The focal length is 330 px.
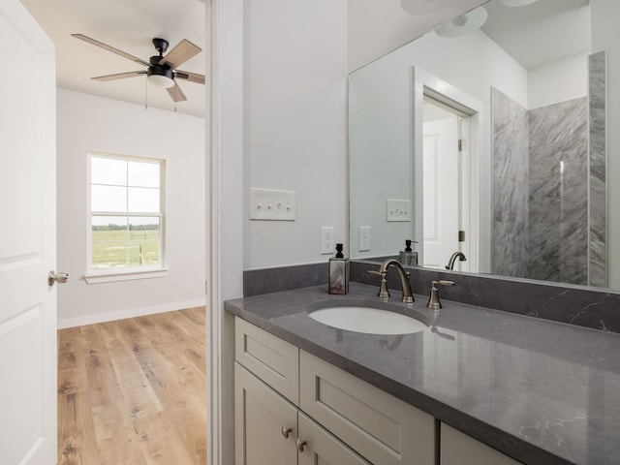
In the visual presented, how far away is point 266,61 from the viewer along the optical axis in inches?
51.7

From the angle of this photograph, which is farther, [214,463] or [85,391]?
[85,391]

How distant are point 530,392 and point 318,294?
0.83 metres

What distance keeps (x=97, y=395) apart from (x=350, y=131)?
229 centimetres

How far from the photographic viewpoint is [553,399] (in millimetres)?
503

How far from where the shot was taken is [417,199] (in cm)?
141

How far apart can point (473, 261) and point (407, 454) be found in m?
0.77

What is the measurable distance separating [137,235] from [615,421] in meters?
4.44

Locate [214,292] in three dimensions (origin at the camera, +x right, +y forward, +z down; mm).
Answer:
(-348, 1189, 217)

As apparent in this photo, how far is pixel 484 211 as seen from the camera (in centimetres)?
116

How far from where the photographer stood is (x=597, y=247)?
88 cm

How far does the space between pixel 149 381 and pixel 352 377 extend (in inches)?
86.8

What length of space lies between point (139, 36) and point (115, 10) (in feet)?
1.16

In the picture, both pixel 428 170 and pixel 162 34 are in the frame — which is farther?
pixel 162 34

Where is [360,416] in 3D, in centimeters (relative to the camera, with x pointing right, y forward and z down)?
(10, 67, 37)

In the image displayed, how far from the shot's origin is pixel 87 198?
3.65m

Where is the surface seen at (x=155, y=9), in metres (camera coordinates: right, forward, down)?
(-1.08, 2.27, -1.56)

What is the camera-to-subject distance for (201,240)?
4445mm

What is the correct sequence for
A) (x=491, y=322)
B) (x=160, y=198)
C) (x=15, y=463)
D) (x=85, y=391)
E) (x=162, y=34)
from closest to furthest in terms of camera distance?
(x=491, y=322), (x=15, y=463), (x=85, y=391), (x=162, y=34), (x=160, y=198)

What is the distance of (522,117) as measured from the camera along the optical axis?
1.01 metres

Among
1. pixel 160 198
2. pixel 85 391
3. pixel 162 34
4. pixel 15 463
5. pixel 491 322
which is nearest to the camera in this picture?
pixel 491 322

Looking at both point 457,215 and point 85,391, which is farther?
point 85,391

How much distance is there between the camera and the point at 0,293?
1.08 meters
